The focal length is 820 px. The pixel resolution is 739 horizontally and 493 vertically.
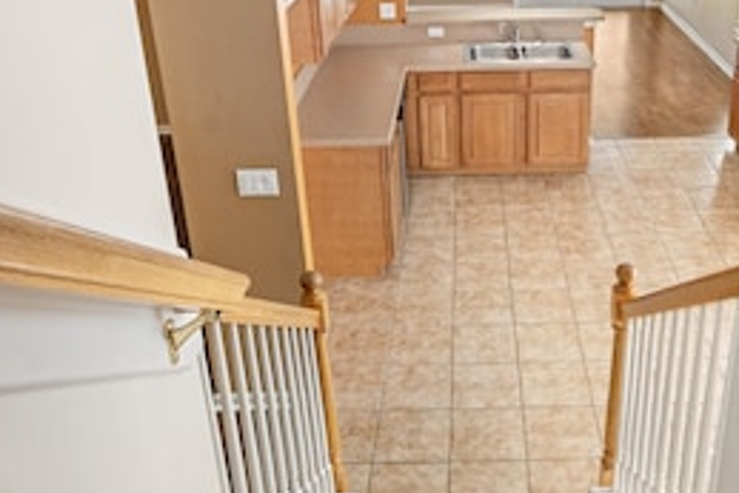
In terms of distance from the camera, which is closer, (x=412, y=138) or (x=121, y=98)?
(x=121, y=98)

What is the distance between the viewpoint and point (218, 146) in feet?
11.9

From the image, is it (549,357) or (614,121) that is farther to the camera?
(614,121)

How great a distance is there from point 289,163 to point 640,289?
2382 mm

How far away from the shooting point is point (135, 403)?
124cm

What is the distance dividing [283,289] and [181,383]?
260 cm

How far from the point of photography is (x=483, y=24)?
6538mm

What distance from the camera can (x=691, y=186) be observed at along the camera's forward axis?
5.78 m

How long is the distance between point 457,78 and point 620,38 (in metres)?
4.38

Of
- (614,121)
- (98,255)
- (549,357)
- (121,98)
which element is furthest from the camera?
(614,121)

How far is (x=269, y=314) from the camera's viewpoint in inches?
73.9

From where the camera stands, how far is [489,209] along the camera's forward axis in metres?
5.73

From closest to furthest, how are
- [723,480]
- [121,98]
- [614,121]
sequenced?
[121,98] < [723,480] < [614,121]

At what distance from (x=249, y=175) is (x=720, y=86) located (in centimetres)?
577

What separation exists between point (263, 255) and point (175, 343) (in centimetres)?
259

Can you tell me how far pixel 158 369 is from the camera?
4.26 feet

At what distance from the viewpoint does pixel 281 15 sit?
3303mm

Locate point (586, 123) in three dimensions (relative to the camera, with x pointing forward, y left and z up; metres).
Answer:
(5.91, -1.63, 0.93)

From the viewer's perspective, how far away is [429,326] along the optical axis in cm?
460

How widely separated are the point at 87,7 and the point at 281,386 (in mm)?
1406

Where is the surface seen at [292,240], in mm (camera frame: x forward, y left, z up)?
(3842, 334, 45)

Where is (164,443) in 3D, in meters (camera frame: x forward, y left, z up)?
(1.33, 0.30, -0.29)

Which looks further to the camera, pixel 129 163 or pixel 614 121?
pixel 614 121
